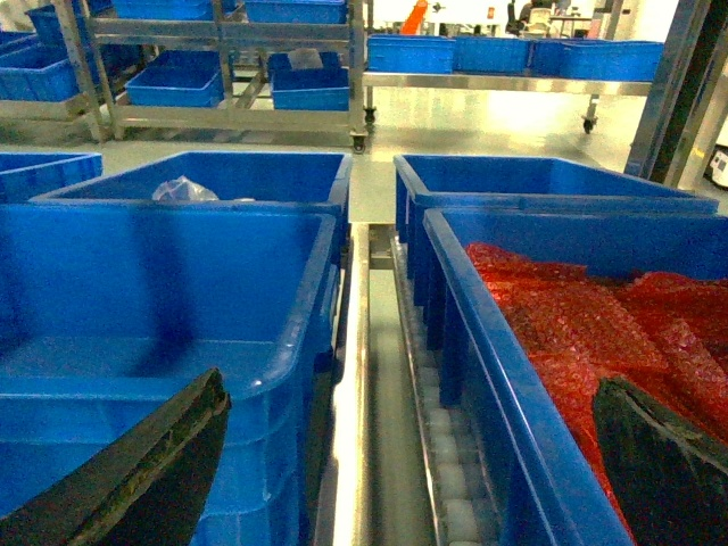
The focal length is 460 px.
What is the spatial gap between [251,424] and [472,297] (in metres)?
0.156

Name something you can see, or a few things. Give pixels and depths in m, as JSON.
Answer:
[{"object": "box", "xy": [149, 308], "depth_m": 0.533}]

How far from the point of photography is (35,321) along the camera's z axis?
0.539 m

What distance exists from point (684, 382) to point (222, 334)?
1.526ft

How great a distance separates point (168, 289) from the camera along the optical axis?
52.4 cm

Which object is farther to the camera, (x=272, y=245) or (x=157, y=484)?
(x=272, y=245)

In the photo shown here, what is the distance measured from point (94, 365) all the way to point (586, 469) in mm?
511

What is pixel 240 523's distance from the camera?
0.232 meters

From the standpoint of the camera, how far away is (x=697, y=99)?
72.8cm

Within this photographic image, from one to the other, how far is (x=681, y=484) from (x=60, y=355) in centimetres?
60.1

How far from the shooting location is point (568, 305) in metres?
0.432

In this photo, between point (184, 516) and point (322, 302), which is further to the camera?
point (322, 302)

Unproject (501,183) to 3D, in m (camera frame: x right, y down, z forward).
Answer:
(0.268, -0.204, 0.946)

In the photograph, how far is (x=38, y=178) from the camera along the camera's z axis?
2.560 feet

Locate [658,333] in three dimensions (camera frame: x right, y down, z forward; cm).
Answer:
(25.7, 4.7, 40.8)

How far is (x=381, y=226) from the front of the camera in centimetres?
101.3

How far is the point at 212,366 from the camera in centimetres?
50.4

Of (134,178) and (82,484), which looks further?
(134,178)
